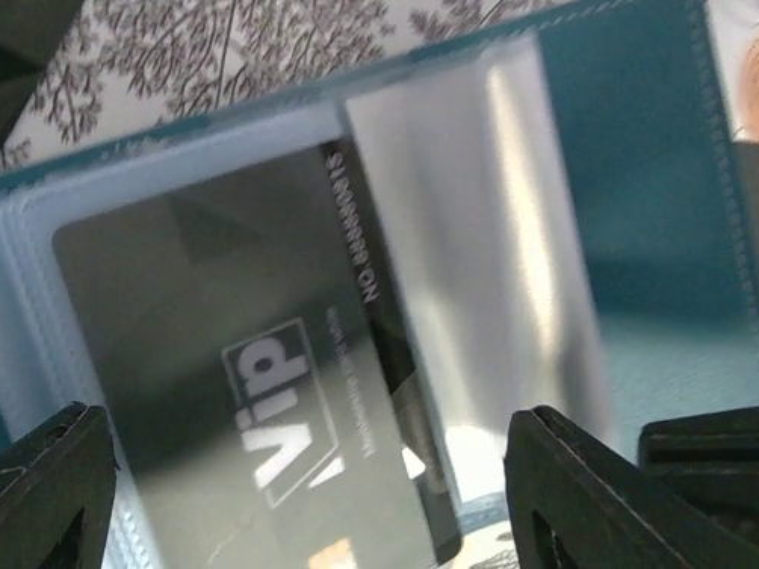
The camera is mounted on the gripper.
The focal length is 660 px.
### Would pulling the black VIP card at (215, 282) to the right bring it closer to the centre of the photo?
yes

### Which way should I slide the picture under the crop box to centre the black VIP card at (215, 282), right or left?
right

